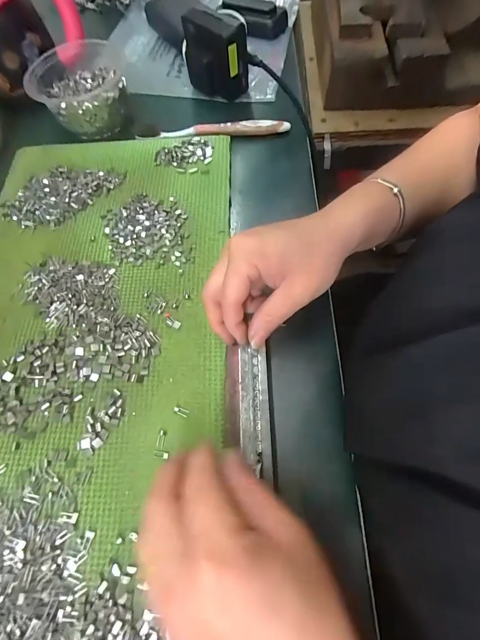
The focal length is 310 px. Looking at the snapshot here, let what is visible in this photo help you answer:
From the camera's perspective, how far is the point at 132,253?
0.30 metres

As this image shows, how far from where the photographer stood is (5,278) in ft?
1.01

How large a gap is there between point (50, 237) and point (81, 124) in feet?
0.50

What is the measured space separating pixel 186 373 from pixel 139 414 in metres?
0.05

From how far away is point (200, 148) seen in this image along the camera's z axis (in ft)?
1.15

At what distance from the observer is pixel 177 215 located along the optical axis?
318 mm

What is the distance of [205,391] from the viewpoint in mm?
247

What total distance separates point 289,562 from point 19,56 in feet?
1.88

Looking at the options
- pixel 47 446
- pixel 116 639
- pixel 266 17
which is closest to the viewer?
pixel 116 639

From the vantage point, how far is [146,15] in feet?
1.61

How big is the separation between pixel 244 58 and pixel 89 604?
528 millimetres

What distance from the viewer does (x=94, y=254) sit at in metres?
0.31

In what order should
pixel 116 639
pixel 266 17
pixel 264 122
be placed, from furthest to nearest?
pixel 266 17, pixel 264 122, pixel 116 639

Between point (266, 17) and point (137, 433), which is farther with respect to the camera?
point (266, 17)

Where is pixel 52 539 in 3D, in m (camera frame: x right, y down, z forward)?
(-0.128, 0.150, 0.210)

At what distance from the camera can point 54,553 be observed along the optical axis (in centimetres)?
20.6

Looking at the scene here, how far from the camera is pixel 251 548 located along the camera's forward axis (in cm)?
12.9

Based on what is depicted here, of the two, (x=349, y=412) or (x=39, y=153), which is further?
(x=39, y=153)

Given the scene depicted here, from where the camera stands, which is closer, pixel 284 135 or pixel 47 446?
pixel 47 446

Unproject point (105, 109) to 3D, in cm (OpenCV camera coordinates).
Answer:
(-15.5, -24.3, 35.5)

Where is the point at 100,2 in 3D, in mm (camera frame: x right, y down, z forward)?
(-236, -540, 524)

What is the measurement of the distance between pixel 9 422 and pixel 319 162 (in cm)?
44.4

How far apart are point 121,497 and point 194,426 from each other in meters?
0.07
